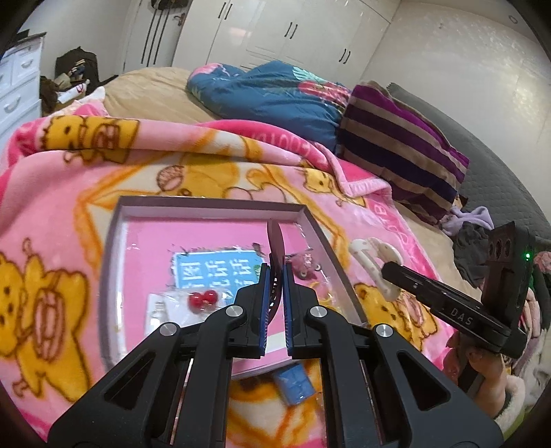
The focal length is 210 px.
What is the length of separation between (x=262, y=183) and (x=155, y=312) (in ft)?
1.060

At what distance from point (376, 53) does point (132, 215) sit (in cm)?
324.5

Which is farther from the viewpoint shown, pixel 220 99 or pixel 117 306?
pixel 220 99

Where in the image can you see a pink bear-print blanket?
[62, 192]

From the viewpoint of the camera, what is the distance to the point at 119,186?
0.902ft

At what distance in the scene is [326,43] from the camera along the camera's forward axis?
1881 millimetres

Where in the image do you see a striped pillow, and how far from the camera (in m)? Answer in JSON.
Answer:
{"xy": [399, 145], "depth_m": 0.527}

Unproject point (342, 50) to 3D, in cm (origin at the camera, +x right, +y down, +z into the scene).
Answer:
(85.6, -216.0, 196.7)

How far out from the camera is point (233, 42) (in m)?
1.715

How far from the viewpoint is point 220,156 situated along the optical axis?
0.423 metres

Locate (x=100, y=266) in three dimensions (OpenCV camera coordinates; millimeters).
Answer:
(-210, 56, 185)

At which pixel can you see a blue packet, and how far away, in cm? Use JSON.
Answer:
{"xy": [294, 379], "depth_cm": 17.0}

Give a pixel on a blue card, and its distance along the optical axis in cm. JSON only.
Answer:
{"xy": [215, 268], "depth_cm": 25.5}

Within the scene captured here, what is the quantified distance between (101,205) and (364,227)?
0.510 metres

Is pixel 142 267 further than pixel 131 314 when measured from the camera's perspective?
Yes

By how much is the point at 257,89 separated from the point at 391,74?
2453 millimetres

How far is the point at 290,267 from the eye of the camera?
0.114m

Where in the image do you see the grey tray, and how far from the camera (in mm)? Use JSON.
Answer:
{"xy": [213, 205], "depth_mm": 301}

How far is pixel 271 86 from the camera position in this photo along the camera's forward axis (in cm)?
55.5

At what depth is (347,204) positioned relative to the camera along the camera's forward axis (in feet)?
1.616

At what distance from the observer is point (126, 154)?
32.5cm

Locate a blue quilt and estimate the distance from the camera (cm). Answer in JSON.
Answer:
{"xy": [275, 93], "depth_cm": 54.8}

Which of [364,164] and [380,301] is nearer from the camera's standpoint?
[380,301]
